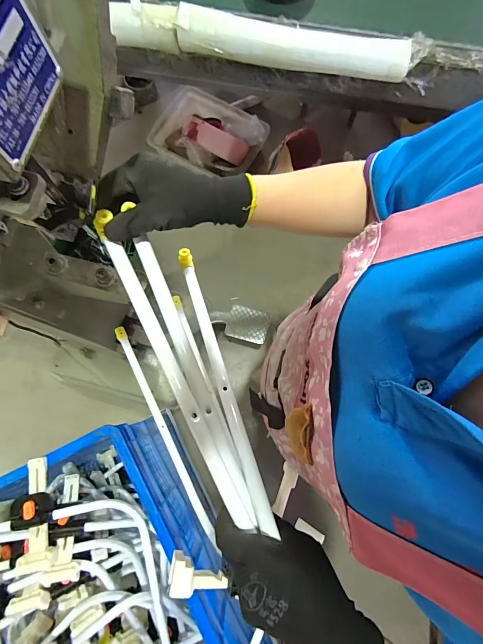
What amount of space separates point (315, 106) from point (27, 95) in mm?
1815

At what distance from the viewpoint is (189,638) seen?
81.5 cm

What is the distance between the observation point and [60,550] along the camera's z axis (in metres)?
0.669

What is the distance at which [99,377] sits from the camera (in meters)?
1.288

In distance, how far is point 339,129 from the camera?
71.87 inches

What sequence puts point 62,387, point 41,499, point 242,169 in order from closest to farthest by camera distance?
point 41,499, point 62,387, point 242,169

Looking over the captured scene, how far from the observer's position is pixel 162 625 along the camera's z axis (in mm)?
714

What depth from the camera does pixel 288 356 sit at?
41.0cm

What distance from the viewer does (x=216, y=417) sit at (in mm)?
346

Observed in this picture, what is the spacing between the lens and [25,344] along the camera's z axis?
1.358m

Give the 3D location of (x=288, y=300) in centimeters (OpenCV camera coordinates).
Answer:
(21.6, -9.7, 153.5)

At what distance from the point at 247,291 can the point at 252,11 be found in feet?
3.014

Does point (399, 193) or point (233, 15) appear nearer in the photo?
point (399, 193)

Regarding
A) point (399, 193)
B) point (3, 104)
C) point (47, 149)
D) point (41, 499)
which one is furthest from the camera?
point (41, 499)

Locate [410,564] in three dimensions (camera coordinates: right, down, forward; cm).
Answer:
(9.6, 13.8, 19.1)

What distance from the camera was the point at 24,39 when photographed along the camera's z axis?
168mm

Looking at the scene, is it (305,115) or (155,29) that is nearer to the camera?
(155,29)

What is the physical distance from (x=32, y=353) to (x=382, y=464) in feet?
4.905

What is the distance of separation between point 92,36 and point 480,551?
14.48 inches

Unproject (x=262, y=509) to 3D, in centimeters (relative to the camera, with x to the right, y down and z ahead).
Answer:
(2.0, 18.3, 32.6)

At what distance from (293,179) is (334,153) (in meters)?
1.874

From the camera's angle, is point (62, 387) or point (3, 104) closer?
point (3, 104)

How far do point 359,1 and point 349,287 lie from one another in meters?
0.868
